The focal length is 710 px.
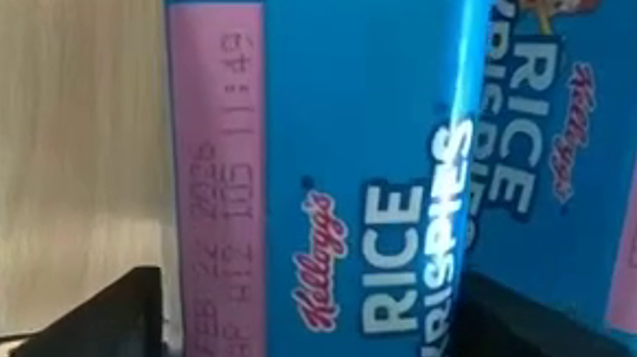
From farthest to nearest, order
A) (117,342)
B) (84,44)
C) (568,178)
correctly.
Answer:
(84,44)
(568,178)
(117,342)

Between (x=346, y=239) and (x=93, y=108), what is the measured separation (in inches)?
4.97

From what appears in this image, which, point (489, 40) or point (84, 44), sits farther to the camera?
point (84, 44)

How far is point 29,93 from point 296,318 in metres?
0.128

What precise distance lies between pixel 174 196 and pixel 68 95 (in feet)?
0.379

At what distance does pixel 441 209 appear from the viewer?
89mm

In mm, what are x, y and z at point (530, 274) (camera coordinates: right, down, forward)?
(36, 16, 126)

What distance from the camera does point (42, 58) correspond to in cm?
18.4

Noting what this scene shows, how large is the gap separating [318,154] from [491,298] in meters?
0.030

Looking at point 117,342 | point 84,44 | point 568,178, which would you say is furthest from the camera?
point 84,44

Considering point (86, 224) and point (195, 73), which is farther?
point (86, 224)

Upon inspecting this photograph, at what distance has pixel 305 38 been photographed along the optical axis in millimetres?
80

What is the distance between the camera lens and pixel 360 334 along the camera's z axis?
92mm

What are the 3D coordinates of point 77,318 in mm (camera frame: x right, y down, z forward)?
(-29, 17, 83)

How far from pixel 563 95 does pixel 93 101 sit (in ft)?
0.409

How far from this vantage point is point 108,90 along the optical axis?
19.3 centimetres

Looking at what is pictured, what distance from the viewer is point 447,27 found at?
82 mm

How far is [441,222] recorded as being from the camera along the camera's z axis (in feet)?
0.294

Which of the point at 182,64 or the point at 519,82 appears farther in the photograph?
the point at 519,82

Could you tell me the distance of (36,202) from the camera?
19.2cm

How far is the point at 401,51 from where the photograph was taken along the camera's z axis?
3.22 inches

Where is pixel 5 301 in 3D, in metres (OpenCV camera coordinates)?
(-0.090, 0.035, 0.195)

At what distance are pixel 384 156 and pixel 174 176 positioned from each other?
0.026 m
